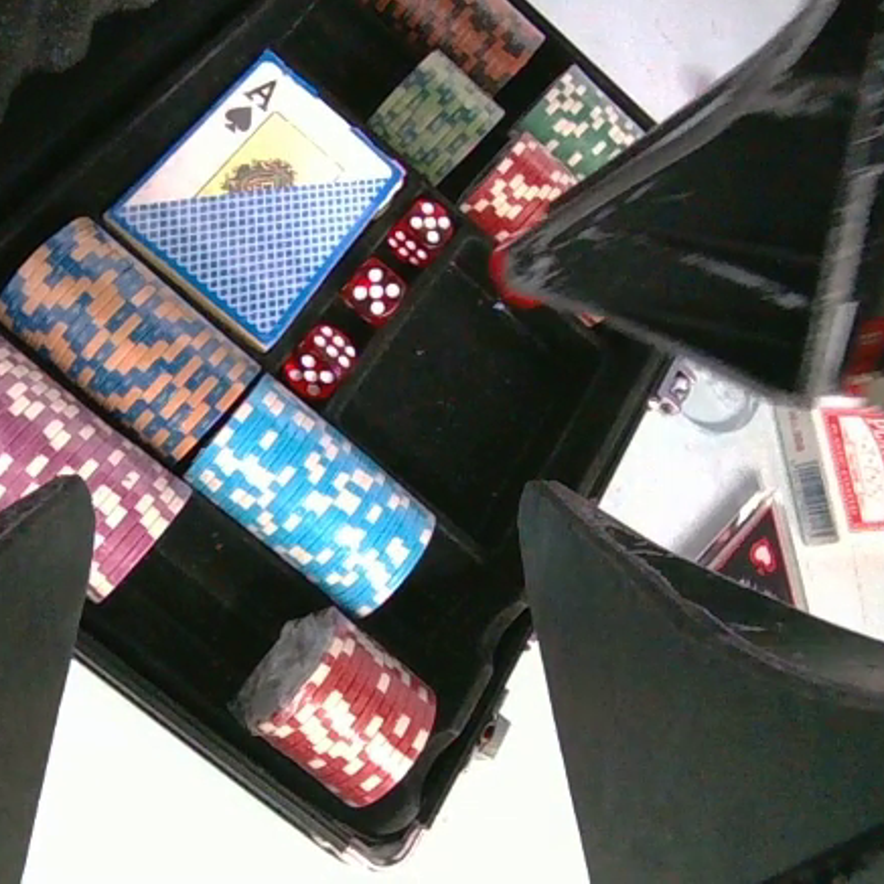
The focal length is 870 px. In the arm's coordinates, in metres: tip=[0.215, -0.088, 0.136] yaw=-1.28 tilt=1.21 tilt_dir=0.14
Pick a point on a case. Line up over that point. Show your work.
Case: at (487, 402)
Where the gripper would land: (147, 573)
Error right in the picture ≈ 0.124 m
Error up in the picture ≈ 0.067 m
Picture right, in the arm's axes = (cos(yaw), sin(yaw)) = (cos(-1.28), sin(-1.28)) = (0.287, -0.958)
Picture up, in the arm's axes = (-sin(yaw), cos(yaw)) = (0.958, 0.287)
Move = error right × picture right + error up × picture up = 0.124 × (0.287, -0.958) + 0.067 × (0.958, 0.287) = (0.100, -0.100) m
Target = tip + move = (0.215, -0.088) + (0.100, -0.100) = (0.315, -0.188) m
Distance to move = √(0.100² + (-0.100)²) = 0.141 m
Lined up to begin with (within 0.02 m)? 0.141 ≥ 0.02, so no
